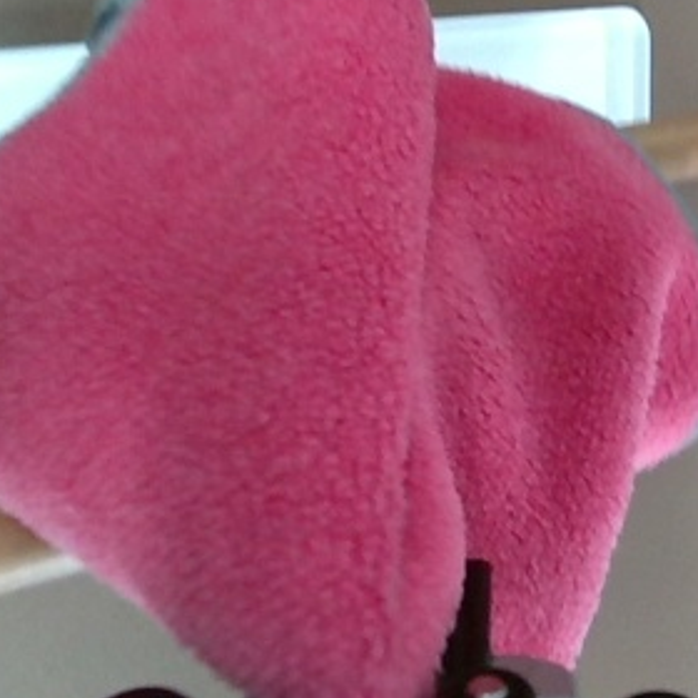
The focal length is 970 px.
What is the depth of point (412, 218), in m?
0.133
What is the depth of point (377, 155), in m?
0.136
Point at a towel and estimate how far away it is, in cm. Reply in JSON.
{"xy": [302, 320], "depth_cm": 11.9}
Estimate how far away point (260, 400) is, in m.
0.113
